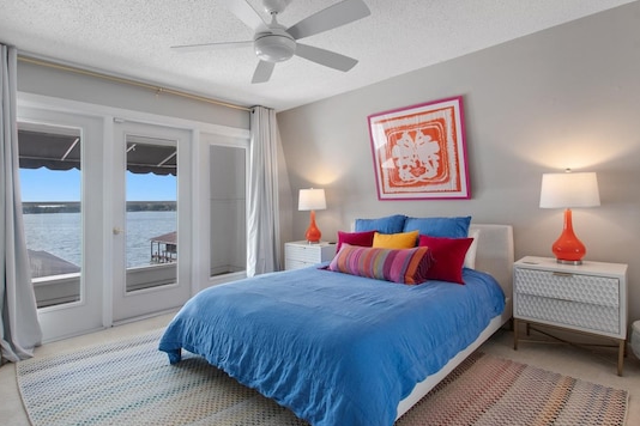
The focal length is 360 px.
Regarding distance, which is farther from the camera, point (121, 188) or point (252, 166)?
point (252, 166)

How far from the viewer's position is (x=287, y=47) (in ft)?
7.08

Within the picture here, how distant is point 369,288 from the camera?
2.42 meters

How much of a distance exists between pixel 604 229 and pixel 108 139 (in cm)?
431

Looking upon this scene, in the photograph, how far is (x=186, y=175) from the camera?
4019 mm

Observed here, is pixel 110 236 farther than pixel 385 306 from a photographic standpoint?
Yes

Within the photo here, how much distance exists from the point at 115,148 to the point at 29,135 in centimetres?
68

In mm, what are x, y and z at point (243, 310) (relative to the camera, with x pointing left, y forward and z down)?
(451, 2069, 576)

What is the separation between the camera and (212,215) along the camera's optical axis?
426cm

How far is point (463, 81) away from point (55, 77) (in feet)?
11.9

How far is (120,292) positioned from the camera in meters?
3.50

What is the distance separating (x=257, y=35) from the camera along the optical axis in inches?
84.0

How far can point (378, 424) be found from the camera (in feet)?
4.74

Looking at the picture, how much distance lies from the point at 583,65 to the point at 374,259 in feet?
7.01

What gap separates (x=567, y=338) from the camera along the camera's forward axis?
117 inches

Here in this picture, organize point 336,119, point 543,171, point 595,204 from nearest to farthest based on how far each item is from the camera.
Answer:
point 595,204, point 543,171, point 336,119

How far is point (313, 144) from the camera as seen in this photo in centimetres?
470

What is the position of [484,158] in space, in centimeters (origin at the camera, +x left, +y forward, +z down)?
(-149, 337, -49)

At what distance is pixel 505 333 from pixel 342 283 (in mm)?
1675

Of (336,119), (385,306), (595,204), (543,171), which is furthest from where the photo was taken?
(336,119)

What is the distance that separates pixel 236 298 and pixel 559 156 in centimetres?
274

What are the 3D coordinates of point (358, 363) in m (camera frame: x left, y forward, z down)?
(-0.16, 1.53, 0.65)

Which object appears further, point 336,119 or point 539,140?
point 336,119
